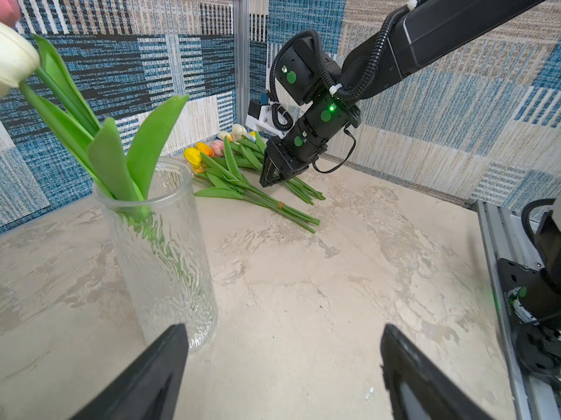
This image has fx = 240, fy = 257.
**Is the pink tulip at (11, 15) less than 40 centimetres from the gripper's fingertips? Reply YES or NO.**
YES.

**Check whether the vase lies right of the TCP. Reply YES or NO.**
NO.

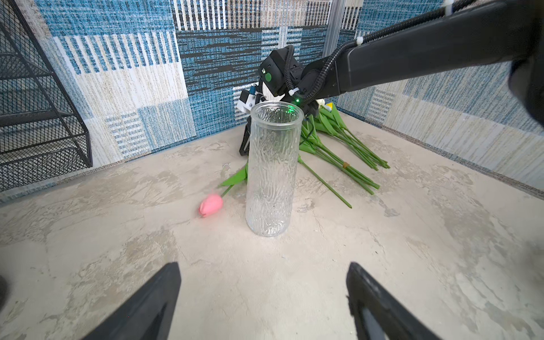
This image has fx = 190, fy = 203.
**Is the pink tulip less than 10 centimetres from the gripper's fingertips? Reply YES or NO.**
NO.

